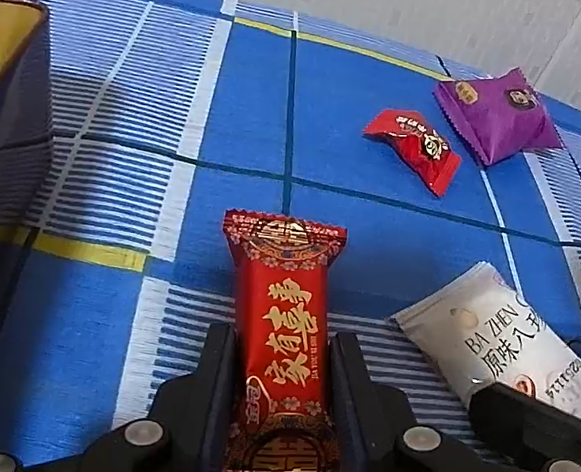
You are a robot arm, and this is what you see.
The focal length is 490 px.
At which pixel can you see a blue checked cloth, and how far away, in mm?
column 94, row 374, 115 mm
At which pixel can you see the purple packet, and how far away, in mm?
column 500, row 114, 215 mm
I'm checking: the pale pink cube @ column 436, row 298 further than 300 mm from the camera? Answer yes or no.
not visible
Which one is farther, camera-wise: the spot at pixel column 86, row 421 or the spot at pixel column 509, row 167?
the spot at pixel column 509, row 167
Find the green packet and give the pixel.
no green packet visible
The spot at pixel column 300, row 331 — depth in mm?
118 mm
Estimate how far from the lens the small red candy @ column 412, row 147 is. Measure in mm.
194 mm
